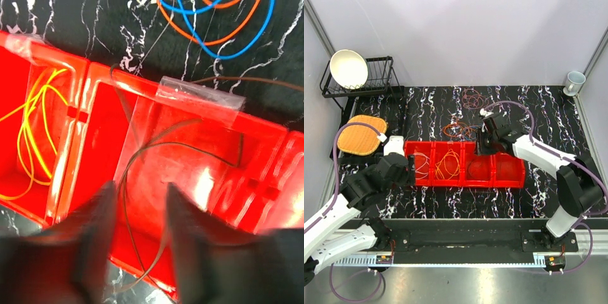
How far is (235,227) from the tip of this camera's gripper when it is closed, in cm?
6.2

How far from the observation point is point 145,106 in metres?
0.226

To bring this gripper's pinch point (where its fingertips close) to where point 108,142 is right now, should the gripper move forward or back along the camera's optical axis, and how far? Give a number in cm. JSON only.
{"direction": "forward", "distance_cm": 5.8}

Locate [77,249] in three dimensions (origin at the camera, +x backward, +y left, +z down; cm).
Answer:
(-6.0, 1.8, 2.4)

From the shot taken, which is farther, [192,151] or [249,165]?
[192,151]

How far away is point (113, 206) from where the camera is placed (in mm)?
127

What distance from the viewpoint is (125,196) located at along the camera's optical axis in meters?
0.255

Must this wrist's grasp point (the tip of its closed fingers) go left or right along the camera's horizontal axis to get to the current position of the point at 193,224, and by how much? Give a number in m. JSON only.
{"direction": "right", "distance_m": 0.021}

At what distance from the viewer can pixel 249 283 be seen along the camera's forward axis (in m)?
0.041

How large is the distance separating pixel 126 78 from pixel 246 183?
0.093 m

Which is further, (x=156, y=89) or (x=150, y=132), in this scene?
(x=150, y=132)

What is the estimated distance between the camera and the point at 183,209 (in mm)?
99

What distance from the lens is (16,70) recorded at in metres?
0.234

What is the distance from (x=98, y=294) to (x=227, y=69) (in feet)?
0.602

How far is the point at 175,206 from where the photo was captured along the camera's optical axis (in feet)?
0.346

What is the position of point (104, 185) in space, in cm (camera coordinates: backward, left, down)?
(-13.3, 2.5, 1.8)

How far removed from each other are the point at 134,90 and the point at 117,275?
0.229 meters

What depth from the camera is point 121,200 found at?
257 millimetres

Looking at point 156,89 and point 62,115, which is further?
point 62,115

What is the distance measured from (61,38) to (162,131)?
134mm

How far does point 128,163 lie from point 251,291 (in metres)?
0.207

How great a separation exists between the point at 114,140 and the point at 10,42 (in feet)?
0.343

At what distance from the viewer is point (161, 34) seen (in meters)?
0.211

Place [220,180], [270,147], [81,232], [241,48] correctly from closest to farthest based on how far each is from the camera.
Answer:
[81,232] → [270,147] → [241,48] → [220,180]

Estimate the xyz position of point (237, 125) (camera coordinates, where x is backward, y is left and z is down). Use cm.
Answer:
(-13.4, -4.6, -1.4)

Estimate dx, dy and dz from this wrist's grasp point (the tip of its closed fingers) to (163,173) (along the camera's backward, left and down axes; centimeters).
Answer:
(-8.9, -1.8, 0.0)

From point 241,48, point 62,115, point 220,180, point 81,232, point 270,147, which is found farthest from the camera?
point 62,115
